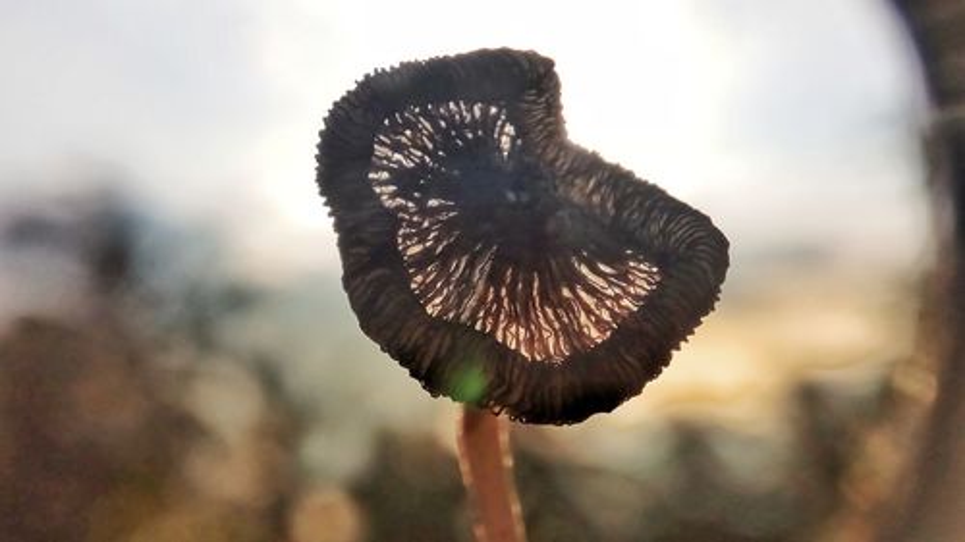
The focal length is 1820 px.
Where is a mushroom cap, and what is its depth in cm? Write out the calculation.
Pixel: (506, 242)
Edge pixels: (336, 103), (664, 365)
Size in pixels = sqrt((664 - 336)^2 + (365 - 103)^2) = 420 px
True size: about 2.4 cm
Distance from the camera = focal length * true size / size in pixels = 1820 * 2.4 / 420 = 10.4 cm
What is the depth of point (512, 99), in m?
0.107
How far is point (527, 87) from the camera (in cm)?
10.8
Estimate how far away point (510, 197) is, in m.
0.105
